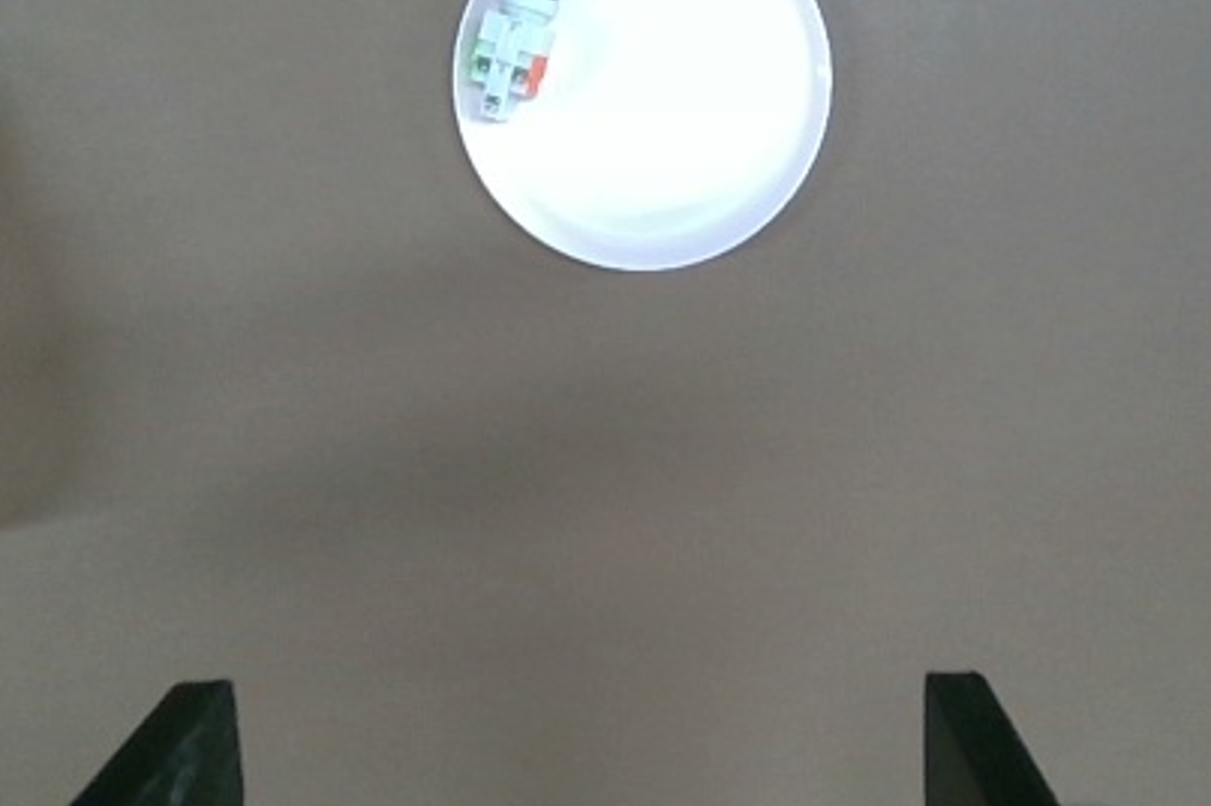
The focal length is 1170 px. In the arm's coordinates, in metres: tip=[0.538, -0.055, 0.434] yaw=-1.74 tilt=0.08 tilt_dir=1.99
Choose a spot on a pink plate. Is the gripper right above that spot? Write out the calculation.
Pink plate: at (713, 151)
Spot straight below the gripper: (684, 259)
Gap right in the image ≈ 0.014 m
Gap up in the image ≈ 0.053 m
Image right, in the arm's axes = (cos(yaw), sin(yaw)) = (cos(-1.74), sin(-1.74)) = (-0.168, -0.986)
Image up, in the arm's axes = (-sin(yaw), cos(yaw)) = (0.986, -0.168)
Move = gap right × image right + gap up × image up = 0.014 × (-0.168, -0.986) + 0.053 × (0.986, -0.168) = (0.050, -0.023) m
Goal = tip + move = (0.538, -0.055) + (0.050, -0.023) = (0.588, -0.078) m
Distance to move = √(0.050² + (-0.023)²) = 0.055 m
Lined up (within 0.02 m)? 0.055 ≥ 0.02, so no
